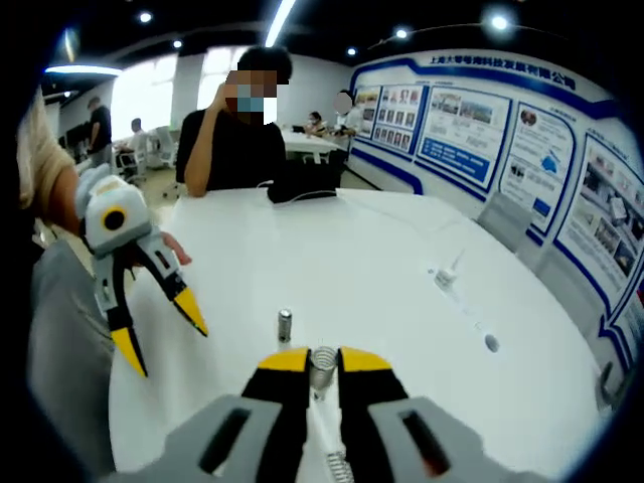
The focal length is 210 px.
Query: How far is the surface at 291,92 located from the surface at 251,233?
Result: I get 4.495 m.
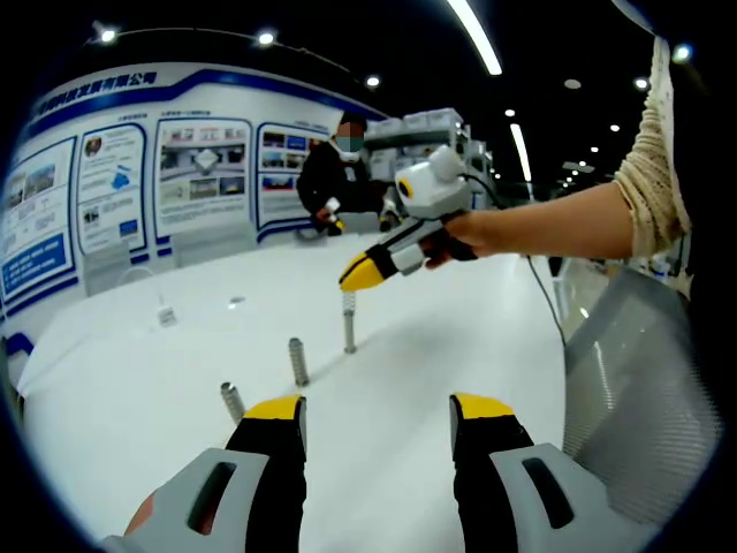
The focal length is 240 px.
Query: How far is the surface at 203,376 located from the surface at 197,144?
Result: I get 2.163 m.
